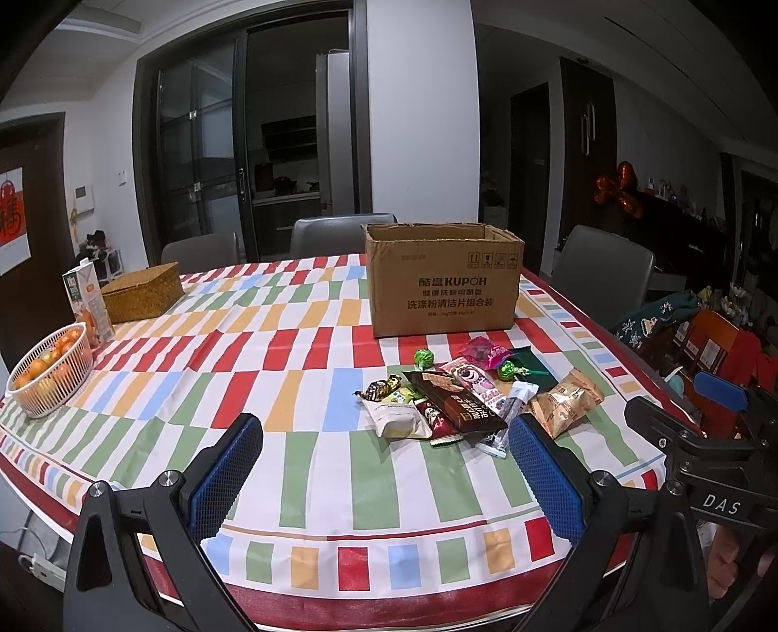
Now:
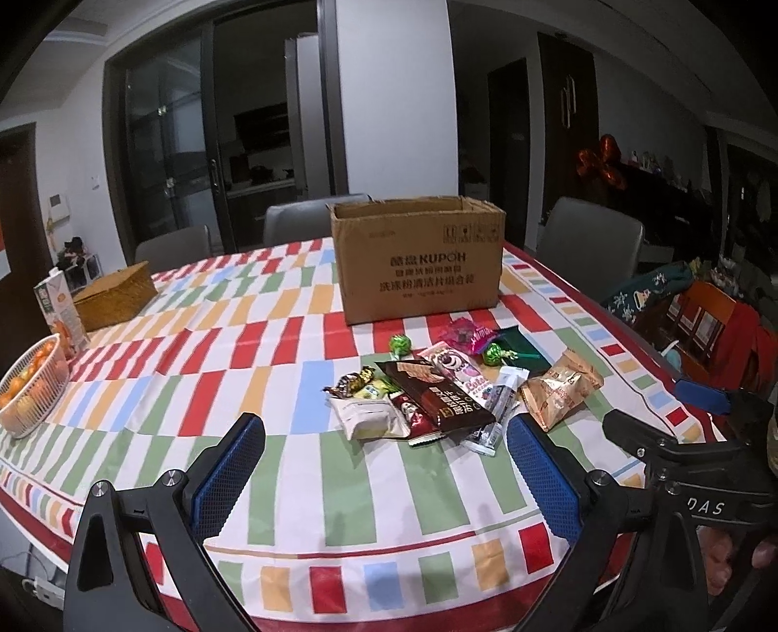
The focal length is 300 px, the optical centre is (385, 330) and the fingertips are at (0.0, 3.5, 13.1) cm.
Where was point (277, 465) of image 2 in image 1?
[309, 458]
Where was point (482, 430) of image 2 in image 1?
[495, 434]
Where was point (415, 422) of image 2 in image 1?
[437, 425]
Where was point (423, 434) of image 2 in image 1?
[444, 436]
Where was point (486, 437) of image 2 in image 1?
[499, 441]
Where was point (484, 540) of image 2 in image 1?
[494, 529]
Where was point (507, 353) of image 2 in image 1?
[519, 369]
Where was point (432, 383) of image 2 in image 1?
[453, 392]
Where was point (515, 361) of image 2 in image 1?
[526, 377]
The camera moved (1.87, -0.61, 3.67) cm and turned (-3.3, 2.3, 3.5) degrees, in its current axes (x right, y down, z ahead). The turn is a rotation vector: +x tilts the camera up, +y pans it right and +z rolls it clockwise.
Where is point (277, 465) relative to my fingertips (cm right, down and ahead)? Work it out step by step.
Match in image 1: (309, 458)
Lens distortion: too large to triangulate
Depth by eye ≈ 23.6 cm
Right of the camera ≈ -9.7 cm
Down from the camera ≈ 12.1 cm
Offset = (right, down, depth) - fingertips = (-9.7, 12.1, 23.6) - (0.0, 3.5, 13.1) = (-9.7, 8.6, 10.5) cm
Would closing now pinch that exact spot? no
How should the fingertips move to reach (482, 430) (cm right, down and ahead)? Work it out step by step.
Match in image 1: (495, 434)
Lens distortion: too large to triangulate
Depth by eye ≈ 24.1 cm
Right of the camera ≈ 8.4 cm
Down from the camera ≈ 8.6 cm
Offset = (right, down, depth) - fingertips = (8.4, 8.6, 24.1) - (0.0, 3.5, 13.1) = (8.4, 5.1, 11.0) cm
Would closing now pinch that exact spot? no
